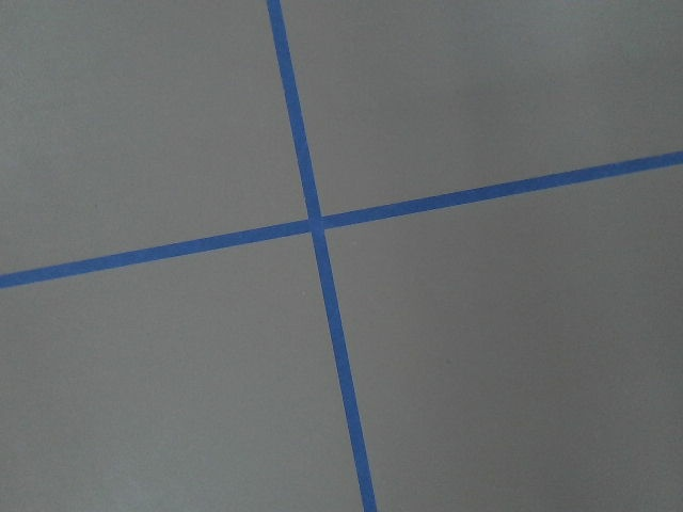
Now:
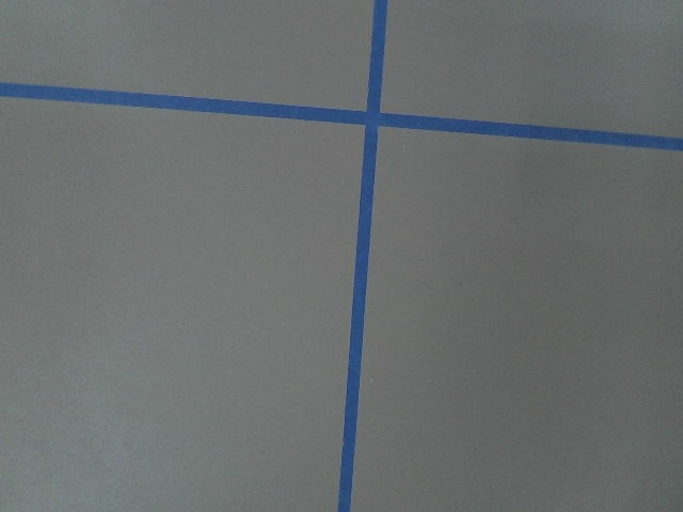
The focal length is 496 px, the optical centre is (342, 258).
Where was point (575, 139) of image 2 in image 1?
[523, 190]
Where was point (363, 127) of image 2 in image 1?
[309, 234]
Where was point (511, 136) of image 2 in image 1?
[458, 204]
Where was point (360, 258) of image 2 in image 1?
[340, 363]
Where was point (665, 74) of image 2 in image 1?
[595, 102]
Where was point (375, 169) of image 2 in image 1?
[331, 271]
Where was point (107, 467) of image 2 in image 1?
out of view
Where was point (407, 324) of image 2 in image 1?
[405, 417]
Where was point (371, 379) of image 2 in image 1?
[384, 482]
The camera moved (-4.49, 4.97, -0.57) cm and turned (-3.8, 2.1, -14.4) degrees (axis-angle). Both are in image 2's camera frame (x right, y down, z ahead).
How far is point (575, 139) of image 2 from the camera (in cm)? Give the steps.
In image 1: (523, 190)
Lens distortion: small
Without the rotation = (523, 190) rotated by (3.8, -2.1, 14.4) degrees = (519, 203)
Parallax in y = 203 - 139 = 64 px
Pixels from centre = 203 - 258 = -55 px
Depth = (focal length · move down - pixels from centre · move ahead) / parallax = (496 · 4.97 - (-55) · (-0.57)) / 64 = (2465.12 - 31.35) / 64 = 2433.77 / 64 = 38.0 cm
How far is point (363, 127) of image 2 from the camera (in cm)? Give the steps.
In image 1: (309, 234)
Lens distortion: small
Without the rotation = (309, 234) rotated by (3.8, -2.1, 14.4) degrees = (302, 191)
Parallax in y = 191 - 127 = 64 px
Pixels from centre = 191 - 258 = -67 px
Depth = (focal length · move down - pixels from centre · move ahead) / parallax = (496 · 4.97 - (-67) · (-0.57)) / 64 = (2465.12 - 38.19) / 64 = 2426.93 / 64 = 37.9 cm
